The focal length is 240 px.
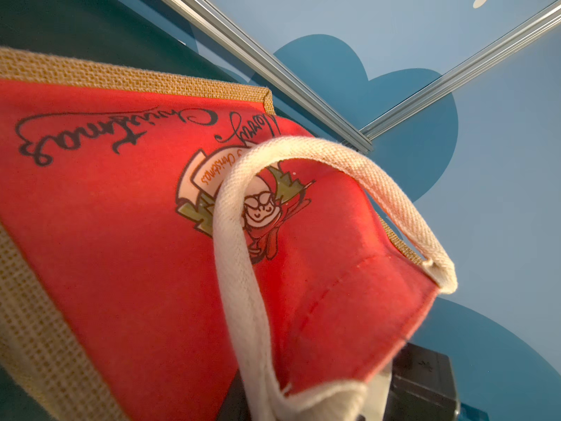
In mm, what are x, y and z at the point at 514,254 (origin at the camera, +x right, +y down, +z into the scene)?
(496, 88, 513)

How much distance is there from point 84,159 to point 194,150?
0.057 meters

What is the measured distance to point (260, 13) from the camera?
393 mm

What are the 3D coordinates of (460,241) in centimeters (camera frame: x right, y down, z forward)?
(42.9, 7.0, 57.5)

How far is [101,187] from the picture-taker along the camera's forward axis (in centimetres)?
10.9

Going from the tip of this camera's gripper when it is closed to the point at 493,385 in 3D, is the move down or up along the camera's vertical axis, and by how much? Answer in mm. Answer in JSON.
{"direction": "down", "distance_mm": 311}

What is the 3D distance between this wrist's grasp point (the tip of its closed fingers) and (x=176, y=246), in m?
0.065

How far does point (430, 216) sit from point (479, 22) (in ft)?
1.259

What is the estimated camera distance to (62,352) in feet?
0.248

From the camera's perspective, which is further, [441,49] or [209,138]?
[441,49]

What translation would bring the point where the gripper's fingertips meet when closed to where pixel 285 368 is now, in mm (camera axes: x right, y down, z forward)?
(5, 10, 3)

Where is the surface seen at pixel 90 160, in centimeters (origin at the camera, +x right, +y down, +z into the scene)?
(-9.3, -2.3, 11.2)

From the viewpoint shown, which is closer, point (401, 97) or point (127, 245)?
point (127, 245)

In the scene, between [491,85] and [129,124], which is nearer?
[129,124]

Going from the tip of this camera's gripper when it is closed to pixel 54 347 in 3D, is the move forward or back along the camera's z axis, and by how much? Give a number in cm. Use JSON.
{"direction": "back", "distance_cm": 1.9}

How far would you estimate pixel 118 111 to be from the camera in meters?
0.136

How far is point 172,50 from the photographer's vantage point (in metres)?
0.363

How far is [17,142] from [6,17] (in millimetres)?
247

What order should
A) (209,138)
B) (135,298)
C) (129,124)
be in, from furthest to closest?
(209,138), (129,124), (135,298)

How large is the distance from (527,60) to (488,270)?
42.6 cm

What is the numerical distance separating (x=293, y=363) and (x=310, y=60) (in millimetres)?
519

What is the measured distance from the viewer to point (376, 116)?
2.220 feet

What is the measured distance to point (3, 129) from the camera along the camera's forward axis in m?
0.100

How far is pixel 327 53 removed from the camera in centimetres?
47.5

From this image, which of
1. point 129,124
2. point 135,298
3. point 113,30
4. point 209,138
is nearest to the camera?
point 135,298

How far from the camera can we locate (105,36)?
0.955ft

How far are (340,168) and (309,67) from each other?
42.8cm
